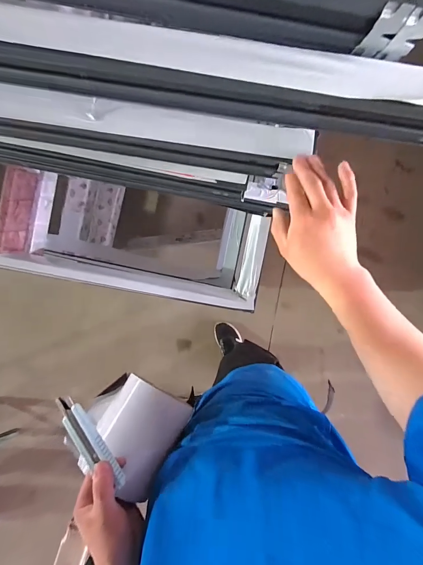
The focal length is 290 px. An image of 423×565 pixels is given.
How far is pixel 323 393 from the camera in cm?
148.6

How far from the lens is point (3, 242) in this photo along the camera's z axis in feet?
2.891

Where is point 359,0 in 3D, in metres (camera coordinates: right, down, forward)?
(0.139, -0.263, 0.275)

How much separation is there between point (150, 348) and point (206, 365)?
32.2cm

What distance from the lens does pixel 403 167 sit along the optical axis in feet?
4.866

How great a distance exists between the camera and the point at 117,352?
159.7 centimetres

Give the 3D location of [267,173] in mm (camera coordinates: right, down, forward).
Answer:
(88, -170, 461)

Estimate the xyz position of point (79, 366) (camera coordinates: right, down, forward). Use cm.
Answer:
(-70.6, 45.0, 157.1)

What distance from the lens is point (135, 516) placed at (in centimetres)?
42.3

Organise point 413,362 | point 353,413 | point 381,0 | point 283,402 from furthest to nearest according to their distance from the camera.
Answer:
point 353,413
point 283,402
point 413,362
point 381,0

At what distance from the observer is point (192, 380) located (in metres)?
1.586

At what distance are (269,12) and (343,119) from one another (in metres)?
0.145

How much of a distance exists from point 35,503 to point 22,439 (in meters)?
0.485

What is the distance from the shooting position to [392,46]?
29.9 cm

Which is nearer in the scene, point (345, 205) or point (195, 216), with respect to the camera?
point (345, 205)

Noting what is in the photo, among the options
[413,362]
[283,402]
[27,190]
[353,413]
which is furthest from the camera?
[353,413]

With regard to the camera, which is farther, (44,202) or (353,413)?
(353,413)

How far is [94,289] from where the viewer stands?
1.537m

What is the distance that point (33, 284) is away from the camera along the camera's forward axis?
4.676ft

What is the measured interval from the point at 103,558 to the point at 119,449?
11.8cm

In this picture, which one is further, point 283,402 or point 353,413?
point 353,413

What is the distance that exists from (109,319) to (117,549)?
1.310 meters

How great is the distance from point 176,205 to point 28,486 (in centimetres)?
195.8
